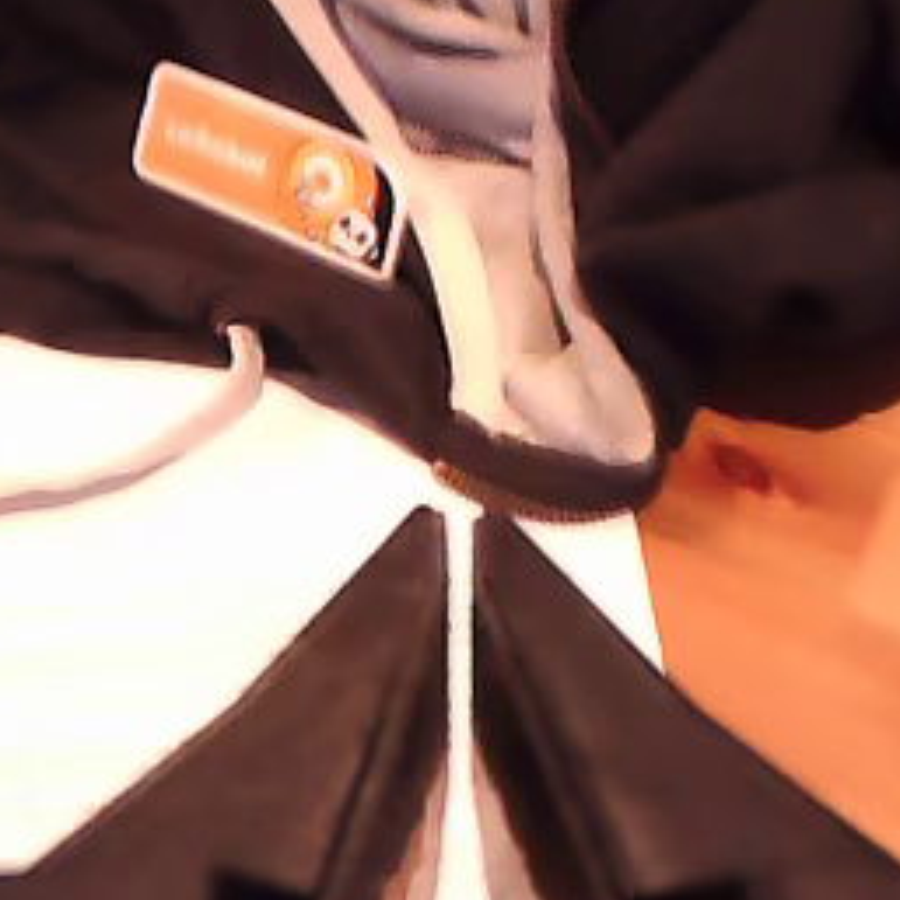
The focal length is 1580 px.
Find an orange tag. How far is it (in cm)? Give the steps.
Position in the image: (264, 166)
Opposite edges: (250, 226), (300, 114)
Apparent size = sqrt((300 - 250)**2 + (226 - 114)**2) = 123 px
Physical size ~ 3.7 cm
Depth = focal length * physical size / apparent size = 1580 * 3.7 / 123 = 47.5 cm
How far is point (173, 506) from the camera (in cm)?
39.0
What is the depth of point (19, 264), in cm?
43.6
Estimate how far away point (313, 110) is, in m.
0.470
